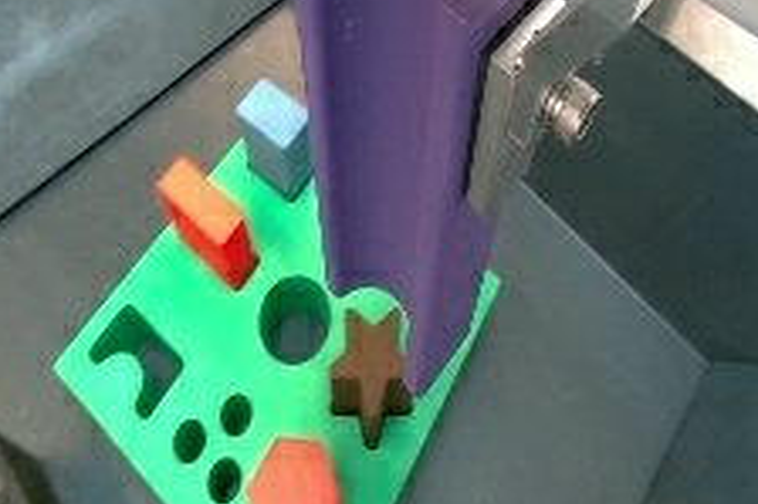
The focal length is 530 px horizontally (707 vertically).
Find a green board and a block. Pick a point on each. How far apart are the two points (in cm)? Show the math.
Green board: at (214, 400), depth ≈ 35.4 cm
Block: at (204, 214), depth ≈ 35.8 cm
Offset across the image ≈ 9.4 cm
Depth offset = 35.8 - 35.4 = 0.4 cm
Straight-line distance = √(offset across the image² + depth offset²) = √(9.4² + 0.4²) = 9.4 cm
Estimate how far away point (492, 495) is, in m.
0.381
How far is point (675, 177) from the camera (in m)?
0.393
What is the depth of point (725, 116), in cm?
35.3
